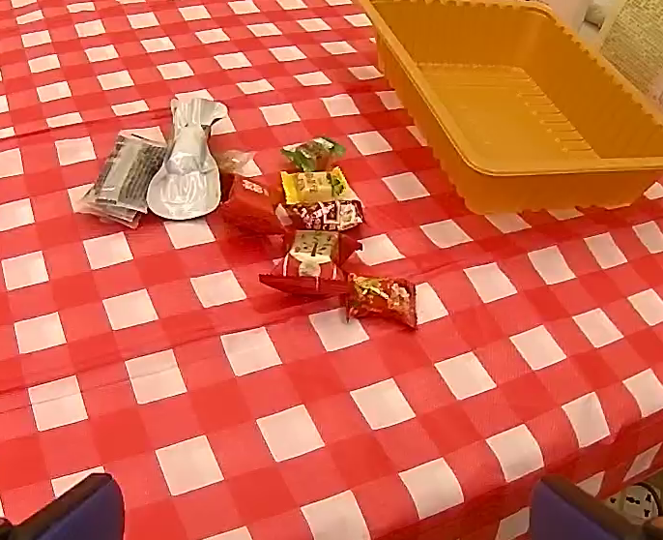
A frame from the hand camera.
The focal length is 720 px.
Please tell me the depth of the point at [43, 471] as seen from the camera. Say it as you would aloud.

thirty-three centimetres

Camera-wise, the point at [165, 282] or the point at [402, 445], which is closer?

the point at [402, 445]

From this vantage point, how far off is the point at [152, 309]? Say it as you would aloud.

forty-one centimetres

What is the direct line distance between the point at [402, 445] and the point at [43, 471]? Say it as you would aloud.

nineteen centimetres

how far away is the point at [640, 355] from the camera in this shot
Say it as you would aloud.

forty-four centimetres

Between the point at [154, 236] and the point at [58, 361], how far is it? Say it as you would aloud.

twelve centimetres

i need the depth for the point at [58, 361]
Say it as you would aloud.

thirty-eight centimetres

How much distance lies between the point at [165, 282] and the point at [640, 355], point to point? Say it as you would aloud.

thirty-one centimetres

